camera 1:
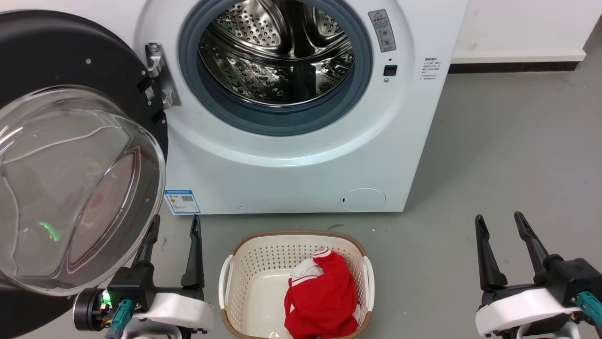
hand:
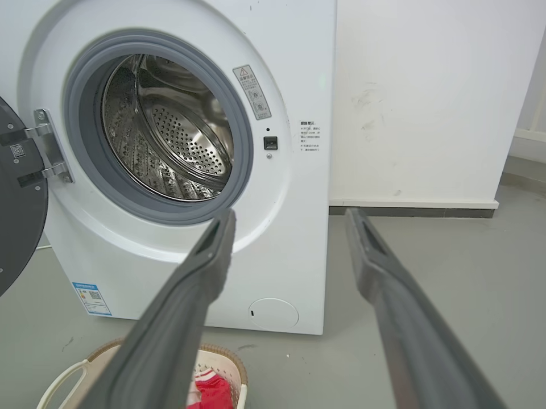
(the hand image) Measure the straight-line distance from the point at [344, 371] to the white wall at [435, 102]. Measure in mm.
873 mm
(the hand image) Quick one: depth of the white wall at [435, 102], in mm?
919 mm
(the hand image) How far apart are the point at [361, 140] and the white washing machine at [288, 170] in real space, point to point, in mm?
640 mm
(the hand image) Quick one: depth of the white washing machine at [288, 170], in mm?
471 mm
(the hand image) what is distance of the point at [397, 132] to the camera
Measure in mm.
979 mm
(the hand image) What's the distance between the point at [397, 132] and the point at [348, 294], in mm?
594 mm
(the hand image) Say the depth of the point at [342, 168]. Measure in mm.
1071 mm
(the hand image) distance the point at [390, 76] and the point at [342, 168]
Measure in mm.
352 mm
